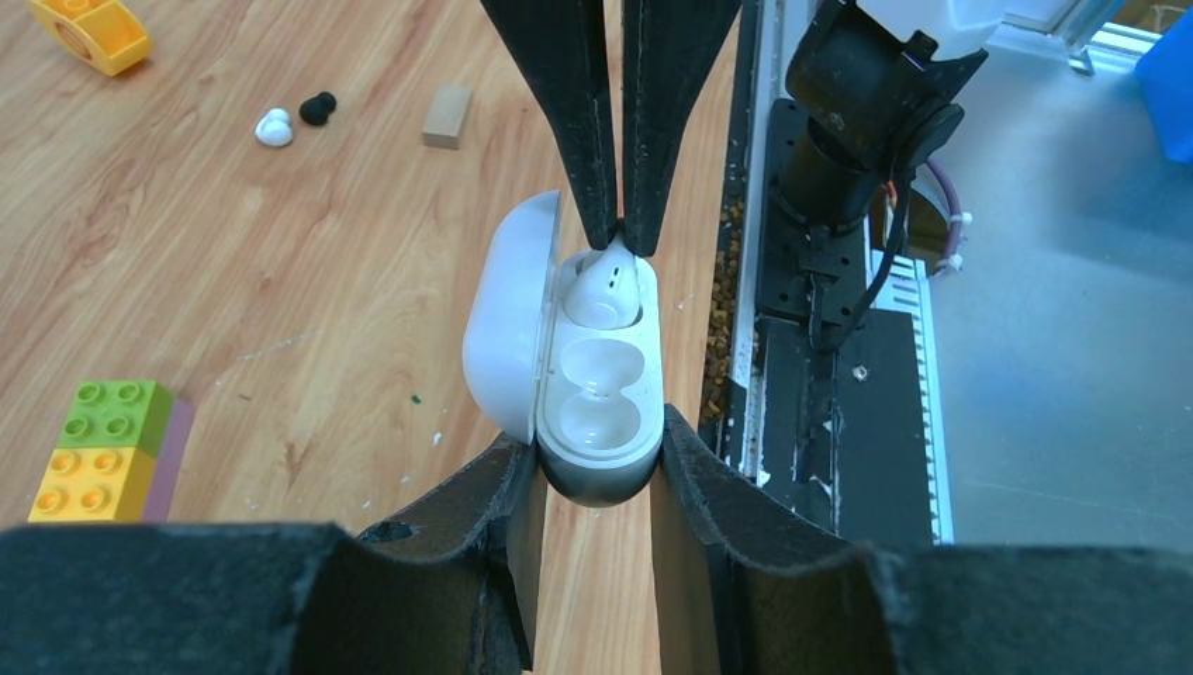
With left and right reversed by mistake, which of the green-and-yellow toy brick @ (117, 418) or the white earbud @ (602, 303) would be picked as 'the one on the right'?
the green-and-yellow toy brick
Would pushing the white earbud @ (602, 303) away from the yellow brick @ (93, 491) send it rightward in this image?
yes
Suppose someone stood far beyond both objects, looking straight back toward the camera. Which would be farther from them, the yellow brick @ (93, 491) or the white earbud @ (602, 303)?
the white earbud
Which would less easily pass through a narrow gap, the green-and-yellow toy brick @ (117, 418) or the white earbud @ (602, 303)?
the green-and-yellow toy brick
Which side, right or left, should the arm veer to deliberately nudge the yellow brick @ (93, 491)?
left
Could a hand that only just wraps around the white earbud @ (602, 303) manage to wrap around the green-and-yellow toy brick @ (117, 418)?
no
